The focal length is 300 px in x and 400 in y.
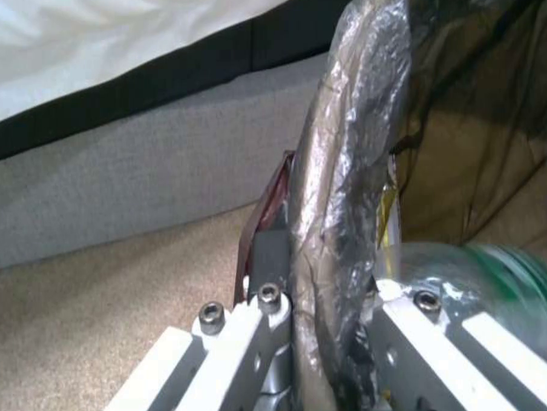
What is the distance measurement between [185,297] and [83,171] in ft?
0.621

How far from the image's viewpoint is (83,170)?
15.24 inches

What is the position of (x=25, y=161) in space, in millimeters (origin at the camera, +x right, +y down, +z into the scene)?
(-295, -39, 344)

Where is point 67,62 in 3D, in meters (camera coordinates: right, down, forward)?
(-0.186, -0.097, 0.263)

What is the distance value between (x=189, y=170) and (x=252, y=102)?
12.4 centimetres

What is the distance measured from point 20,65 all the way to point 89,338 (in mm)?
261

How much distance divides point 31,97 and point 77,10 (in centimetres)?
7.8

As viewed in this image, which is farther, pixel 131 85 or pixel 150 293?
pixel 150 293

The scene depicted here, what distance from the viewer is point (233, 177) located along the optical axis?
499 mm

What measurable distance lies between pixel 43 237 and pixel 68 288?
2.60 inches

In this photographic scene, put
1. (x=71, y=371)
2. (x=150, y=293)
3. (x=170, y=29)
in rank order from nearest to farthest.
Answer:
(x=170, y=29) → (x=71, y=371) → (x=150, y=293)

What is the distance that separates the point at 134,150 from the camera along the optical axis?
1.315ft

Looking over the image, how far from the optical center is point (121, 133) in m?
0.381

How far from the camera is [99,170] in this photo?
39.7 cm

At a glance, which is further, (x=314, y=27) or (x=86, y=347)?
(x=314, y=27)

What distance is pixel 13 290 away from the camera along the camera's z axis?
0.393 metres

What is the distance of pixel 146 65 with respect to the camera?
0.344m

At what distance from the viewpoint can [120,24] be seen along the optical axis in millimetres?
267

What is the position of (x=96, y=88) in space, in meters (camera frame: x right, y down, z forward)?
(-0.194, -0.096, 0.319)

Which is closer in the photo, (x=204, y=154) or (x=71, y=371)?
(x=71, y=371)

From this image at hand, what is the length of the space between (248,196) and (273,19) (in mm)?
227

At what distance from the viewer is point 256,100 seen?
441 millimetres

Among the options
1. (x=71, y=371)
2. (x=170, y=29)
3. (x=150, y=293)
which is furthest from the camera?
(x=150, y=293)
